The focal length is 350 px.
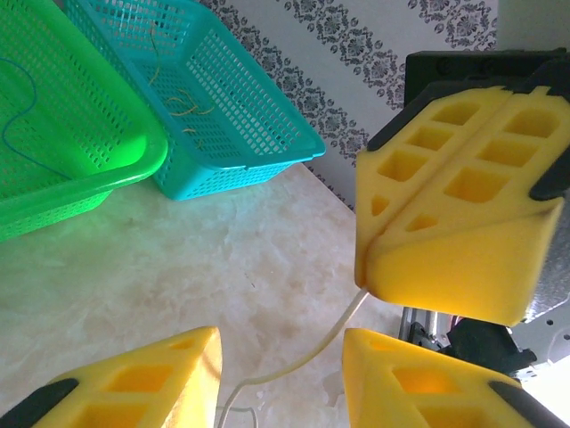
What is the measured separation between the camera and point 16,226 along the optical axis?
0.849 feet

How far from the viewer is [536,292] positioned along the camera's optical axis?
0.08 m

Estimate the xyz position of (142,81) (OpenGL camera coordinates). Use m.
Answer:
(-0.137, 0.135, -0.348)

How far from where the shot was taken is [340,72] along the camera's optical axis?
0.66 meters

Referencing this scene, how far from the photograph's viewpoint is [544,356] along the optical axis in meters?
0.35

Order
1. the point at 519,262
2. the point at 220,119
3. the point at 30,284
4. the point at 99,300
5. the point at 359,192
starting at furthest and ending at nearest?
the point at 220,119 → the point at 99,300 → the point at 30,284 → the point at 359,192 → the point at 519,262

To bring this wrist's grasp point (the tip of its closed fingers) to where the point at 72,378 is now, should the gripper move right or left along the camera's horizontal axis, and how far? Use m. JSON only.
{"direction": "left", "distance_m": 0.040}

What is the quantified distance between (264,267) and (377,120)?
393 mm

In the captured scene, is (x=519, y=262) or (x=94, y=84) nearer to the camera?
(x=519, y=262)

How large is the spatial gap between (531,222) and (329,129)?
0.67 meters

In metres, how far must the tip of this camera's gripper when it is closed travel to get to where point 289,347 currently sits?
0.31

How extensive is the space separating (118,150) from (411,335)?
45.5cm

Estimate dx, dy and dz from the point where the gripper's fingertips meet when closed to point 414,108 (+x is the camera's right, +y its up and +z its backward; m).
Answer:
(0.040, 0.067, -0.012)

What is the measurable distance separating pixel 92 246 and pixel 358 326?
343mm

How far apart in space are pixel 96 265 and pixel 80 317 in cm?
5.2

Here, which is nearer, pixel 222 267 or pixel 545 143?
pixel 545 143

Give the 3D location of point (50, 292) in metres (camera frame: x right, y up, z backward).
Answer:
(-0.186, -0.061, -0.281)

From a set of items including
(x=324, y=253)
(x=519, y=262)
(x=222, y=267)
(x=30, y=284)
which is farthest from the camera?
(x=324, y=253)

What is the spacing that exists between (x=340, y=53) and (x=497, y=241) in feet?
2.15

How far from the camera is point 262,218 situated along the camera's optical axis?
0.50m

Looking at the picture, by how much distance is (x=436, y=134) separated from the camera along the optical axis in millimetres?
96

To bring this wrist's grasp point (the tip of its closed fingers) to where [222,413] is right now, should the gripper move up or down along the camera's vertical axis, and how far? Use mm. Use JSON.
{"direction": "down", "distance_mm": 134}

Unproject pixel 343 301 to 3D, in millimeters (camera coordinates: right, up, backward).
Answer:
(90, -119, -492)

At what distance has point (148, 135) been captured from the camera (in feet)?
1.07

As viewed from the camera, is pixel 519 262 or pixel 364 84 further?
pixel 364 84

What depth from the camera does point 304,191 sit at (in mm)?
618

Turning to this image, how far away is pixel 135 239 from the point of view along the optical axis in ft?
1.18
